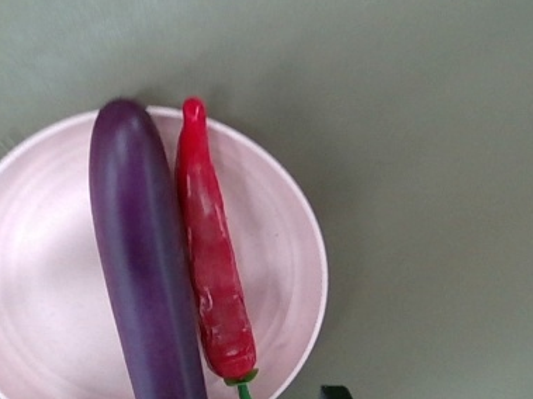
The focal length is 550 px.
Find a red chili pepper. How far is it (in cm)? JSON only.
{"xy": [225, 329], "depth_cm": 28.7}
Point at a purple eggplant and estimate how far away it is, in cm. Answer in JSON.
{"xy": [141, 240], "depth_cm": 25.1}
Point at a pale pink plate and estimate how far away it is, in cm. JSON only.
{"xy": [28, 301], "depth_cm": 30.7}
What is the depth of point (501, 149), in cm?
30.8
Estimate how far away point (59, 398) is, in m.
0.313
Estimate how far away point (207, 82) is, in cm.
28.9
